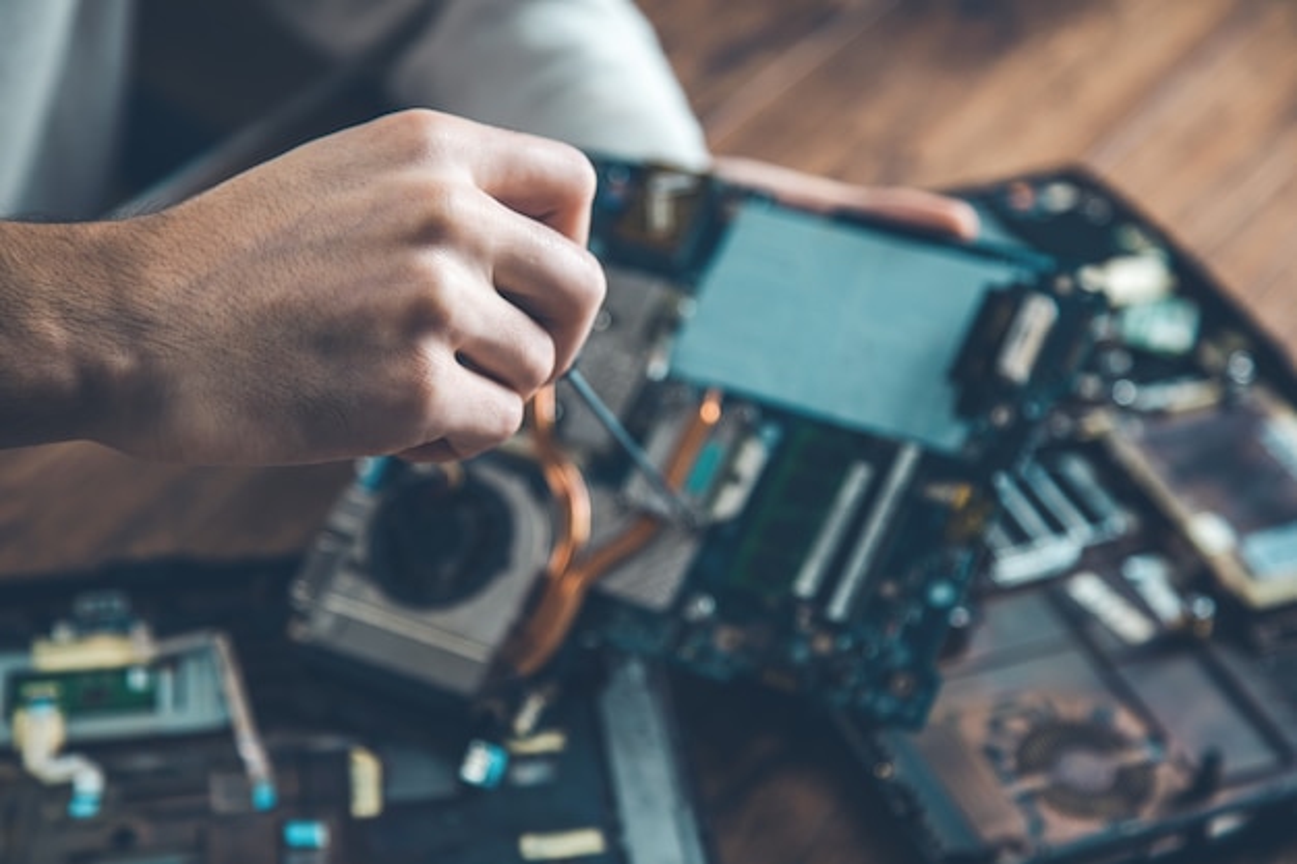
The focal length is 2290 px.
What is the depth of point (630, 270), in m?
0.723
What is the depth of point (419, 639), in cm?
67.1
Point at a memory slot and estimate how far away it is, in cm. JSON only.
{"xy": [873, 533], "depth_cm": 68.4}
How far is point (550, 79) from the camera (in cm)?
80.3
